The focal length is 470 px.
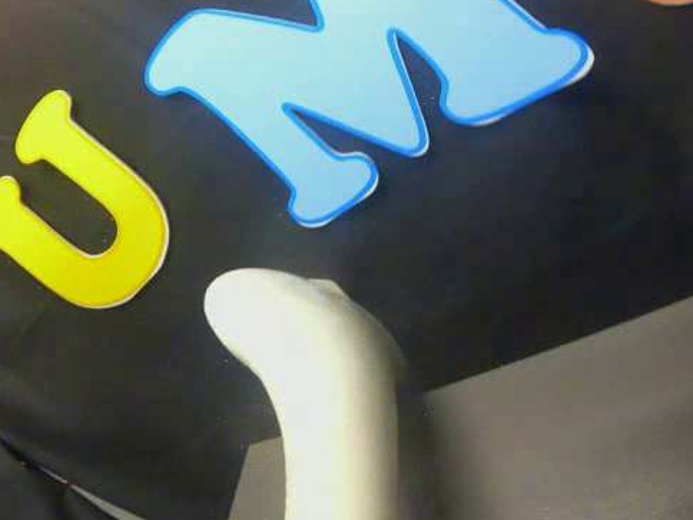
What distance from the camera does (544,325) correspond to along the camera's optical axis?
525 millimetres

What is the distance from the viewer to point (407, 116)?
0.428 meters

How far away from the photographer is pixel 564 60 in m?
0.360

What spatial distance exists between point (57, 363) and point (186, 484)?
392mm

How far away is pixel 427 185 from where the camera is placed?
464 mm

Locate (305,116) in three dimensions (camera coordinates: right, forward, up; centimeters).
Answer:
(-3.8, 44.7, 16.5)

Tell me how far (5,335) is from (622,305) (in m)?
1.005

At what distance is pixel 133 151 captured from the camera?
0.500 meters

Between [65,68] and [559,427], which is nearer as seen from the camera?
[559,427]

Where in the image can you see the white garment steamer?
(330, 519)

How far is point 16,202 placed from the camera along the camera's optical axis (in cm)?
56.6

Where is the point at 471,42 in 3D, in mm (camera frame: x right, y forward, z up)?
(111, 372, 233)

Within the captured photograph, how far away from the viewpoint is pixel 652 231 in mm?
432

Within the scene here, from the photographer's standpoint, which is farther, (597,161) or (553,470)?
(597,161)

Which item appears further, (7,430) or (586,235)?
(7,430)

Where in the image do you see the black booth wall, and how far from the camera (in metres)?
(537, 204), 0.449 metres

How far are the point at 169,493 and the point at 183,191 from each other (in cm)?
72.4

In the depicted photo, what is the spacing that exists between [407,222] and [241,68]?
250 millimetres

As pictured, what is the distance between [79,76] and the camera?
1.478ft
